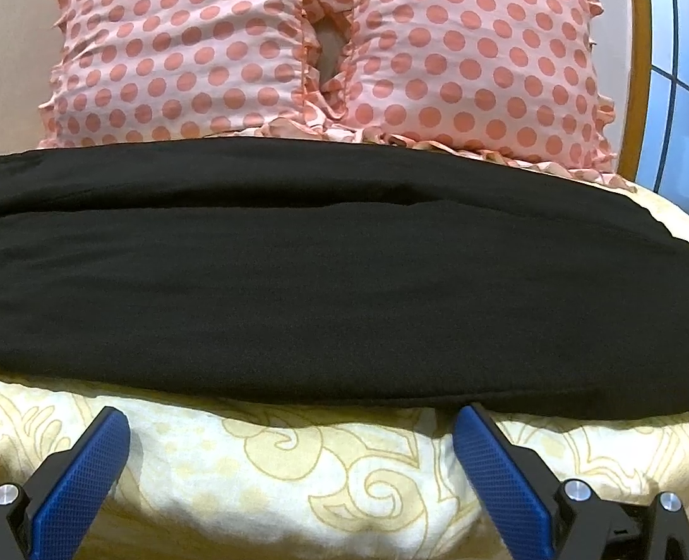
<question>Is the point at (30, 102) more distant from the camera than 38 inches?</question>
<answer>No.</answer>
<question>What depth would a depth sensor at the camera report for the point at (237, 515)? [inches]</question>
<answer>About 3.7 inches.</answer>
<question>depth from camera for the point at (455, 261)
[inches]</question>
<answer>About 7.8 inches.</answer>
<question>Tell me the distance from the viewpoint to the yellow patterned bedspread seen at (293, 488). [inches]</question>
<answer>About 4.0 inches.</answer>
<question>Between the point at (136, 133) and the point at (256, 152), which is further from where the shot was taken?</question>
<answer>The point at (136, 133).</answer>
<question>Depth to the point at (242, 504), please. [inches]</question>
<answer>About 3.7 inches.</answer>
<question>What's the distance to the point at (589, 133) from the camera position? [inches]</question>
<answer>About 18.5 inches.</answer>
